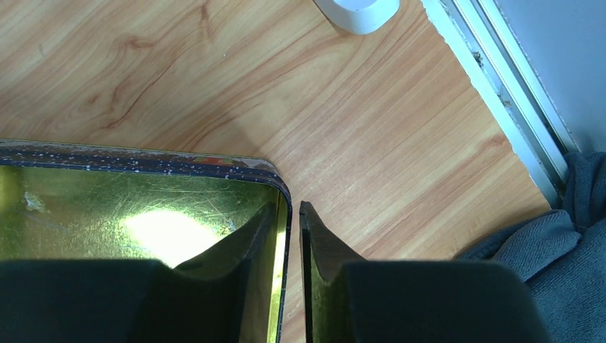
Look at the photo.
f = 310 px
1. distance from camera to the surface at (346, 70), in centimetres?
About 17.8 cm from the camera.
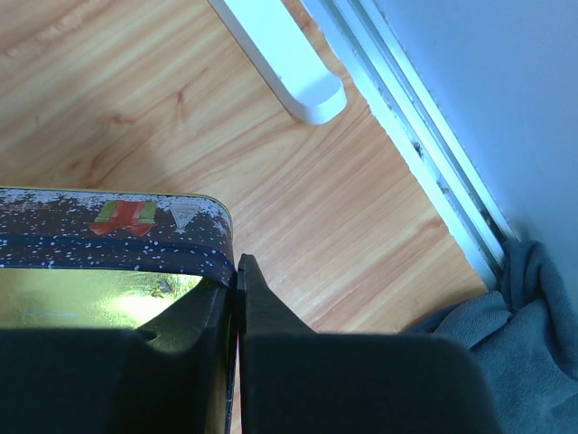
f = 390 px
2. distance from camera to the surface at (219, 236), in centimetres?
About 12.3 cm from the camera.
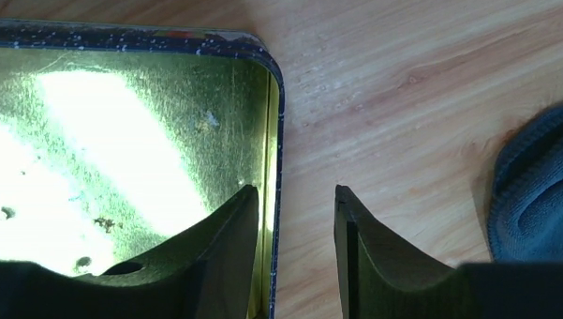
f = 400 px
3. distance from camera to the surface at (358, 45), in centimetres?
About 18.7 cm from the camera.
